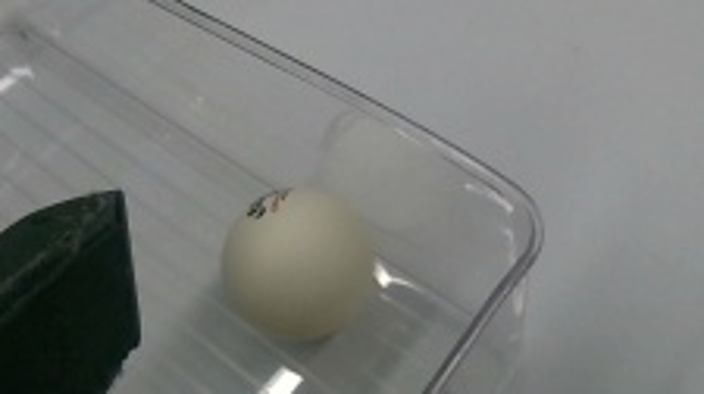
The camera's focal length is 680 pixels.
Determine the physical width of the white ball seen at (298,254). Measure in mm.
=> 39 mm
